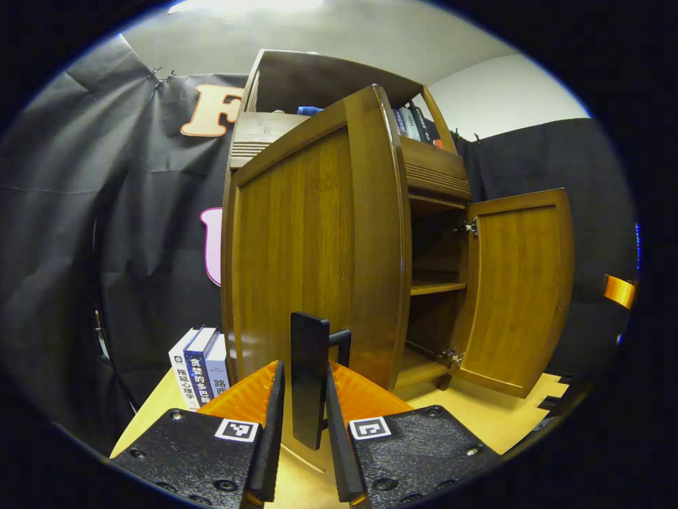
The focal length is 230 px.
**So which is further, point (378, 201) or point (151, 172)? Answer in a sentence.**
That's point (151, 172).

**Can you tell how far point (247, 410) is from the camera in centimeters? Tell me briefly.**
Approximately 6.6 centimeters.

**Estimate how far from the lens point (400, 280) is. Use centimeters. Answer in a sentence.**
I'd say 11.3 centimeters.

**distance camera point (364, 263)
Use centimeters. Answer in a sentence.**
I'd say 13.0 centimeters.

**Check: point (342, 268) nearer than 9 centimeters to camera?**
no

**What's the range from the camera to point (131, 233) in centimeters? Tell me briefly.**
43.5 centimeters or so.

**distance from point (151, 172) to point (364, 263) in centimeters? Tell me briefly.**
About 77.0 centimeters.

